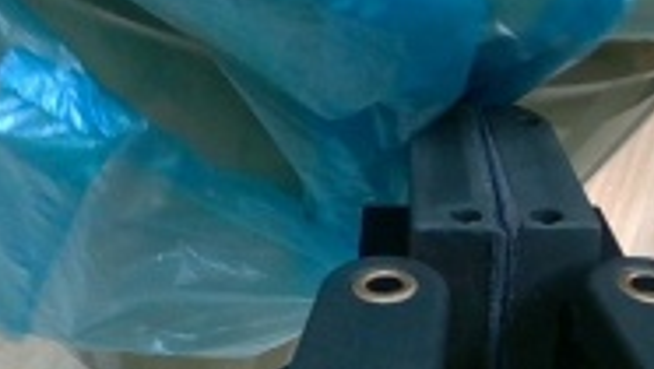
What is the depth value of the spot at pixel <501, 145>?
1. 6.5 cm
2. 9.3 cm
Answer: 2. 9.3 cm
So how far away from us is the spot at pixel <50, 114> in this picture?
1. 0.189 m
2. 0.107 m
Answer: 2. 0.107 m
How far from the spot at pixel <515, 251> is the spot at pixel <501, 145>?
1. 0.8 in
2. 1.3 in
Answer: 1. 0.8 in
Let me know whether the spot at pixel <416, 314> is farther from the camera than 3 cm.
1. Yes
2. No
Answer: 1. Yes
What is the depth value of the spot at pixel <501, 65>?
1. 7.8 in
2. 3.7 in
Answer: 2. 3.7 in
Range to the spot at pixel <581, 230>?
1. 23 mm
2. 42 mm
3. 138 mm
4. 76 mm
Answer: 4. 76 mm
